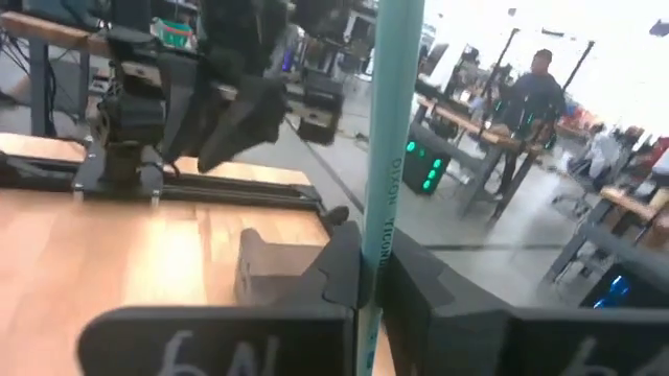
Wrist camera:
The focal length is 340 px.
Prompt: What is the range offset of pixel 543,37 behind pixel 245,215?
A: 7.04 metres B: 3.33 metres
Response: B

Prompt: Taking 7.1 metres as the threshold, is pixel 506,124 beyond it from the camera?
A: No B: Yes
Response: A

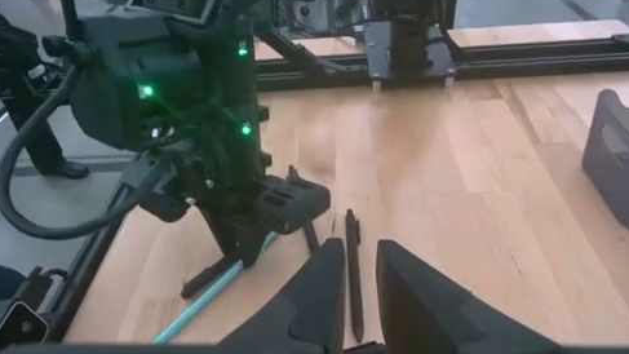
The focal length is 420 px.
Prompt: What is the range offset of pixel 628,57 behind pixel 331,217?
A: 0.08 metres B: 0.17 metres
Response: B

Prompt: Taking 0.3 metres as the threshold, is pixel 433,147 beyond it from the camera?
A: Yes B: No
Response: A

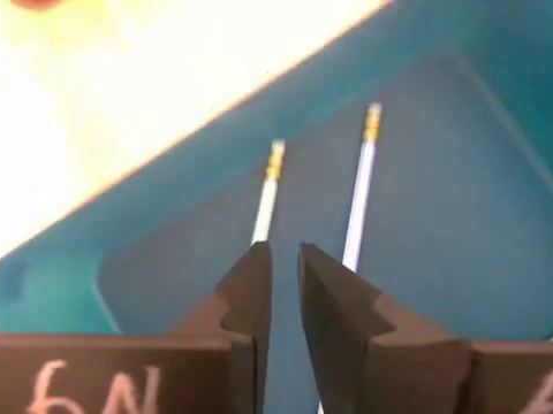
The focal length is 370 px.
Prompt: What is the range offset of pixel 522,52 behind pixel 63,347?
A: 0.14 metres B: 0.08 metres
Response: A

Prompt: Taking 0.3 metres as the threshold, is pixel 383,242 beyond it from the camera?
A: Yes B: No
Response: B

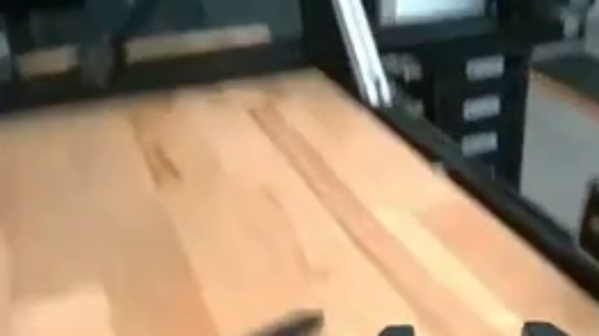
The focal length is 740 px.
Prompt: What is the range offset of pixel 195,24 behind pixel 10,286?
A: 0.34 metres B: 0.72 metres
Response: A

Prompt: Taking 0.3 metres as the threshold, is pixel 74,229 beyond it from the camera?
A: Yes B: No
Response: A

